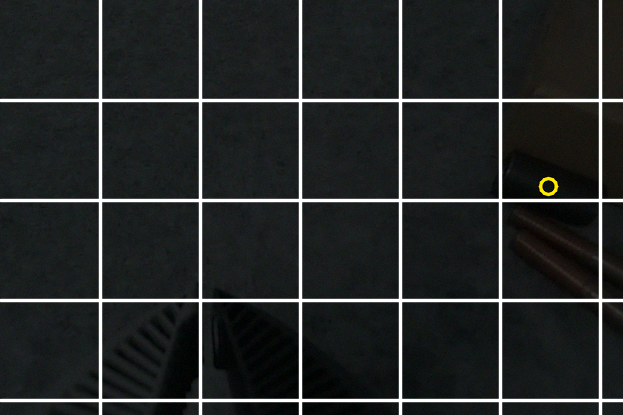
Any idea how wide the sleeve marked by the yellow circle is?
approx. 1.7 cm
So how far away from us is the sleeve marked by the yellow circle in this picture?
approx. 18.2 cm
